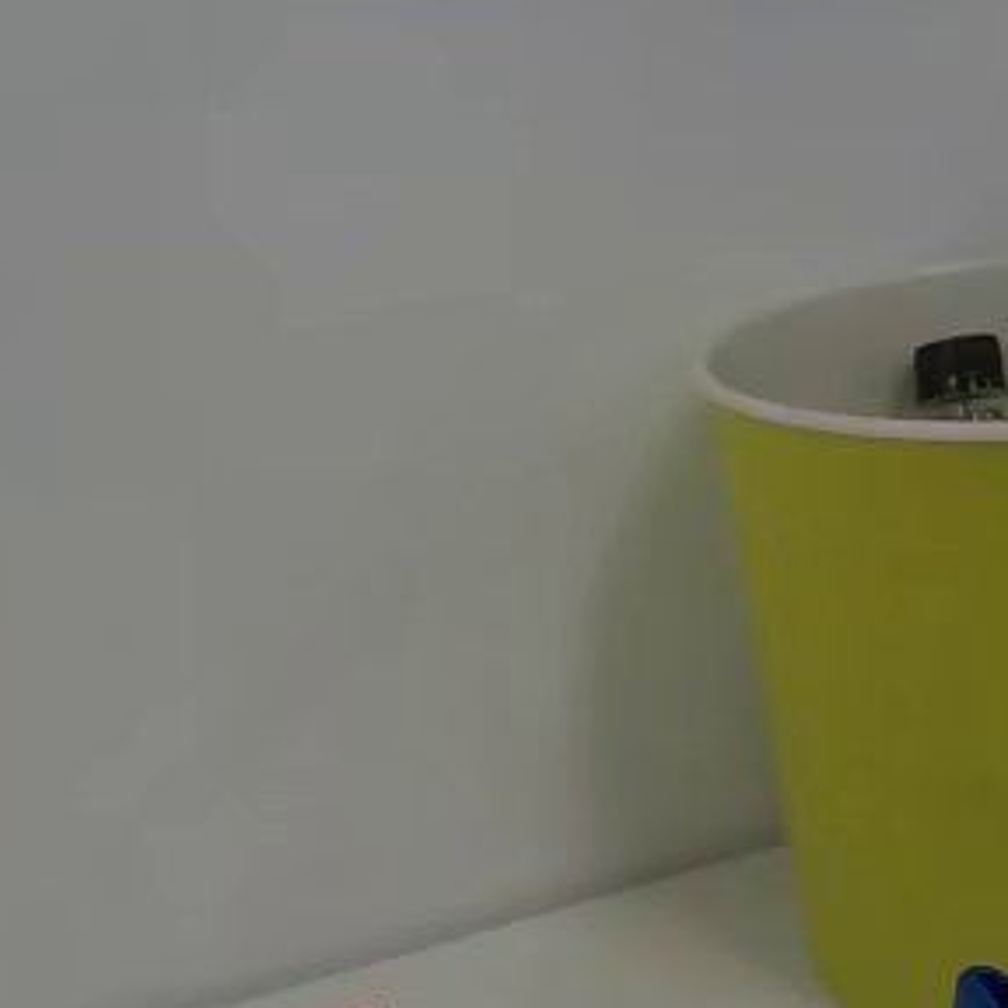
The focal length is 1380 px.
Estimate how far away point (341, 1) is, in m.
0.427
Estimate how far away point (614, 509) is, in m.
0.518
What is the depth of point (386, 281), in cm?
46.4
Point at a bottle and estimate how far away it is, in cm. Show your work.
Position in the image: (953, 379)
Opposite edges: (915, 378), (1002, 378)
Apparent size = 1002 − 915 = 87 px
Real size ≈ 3.0 cm
Distance from the camera = focal length × real size ÷ apparent size = 1380 × 3.0 ÷ 87 = 47.6 cm
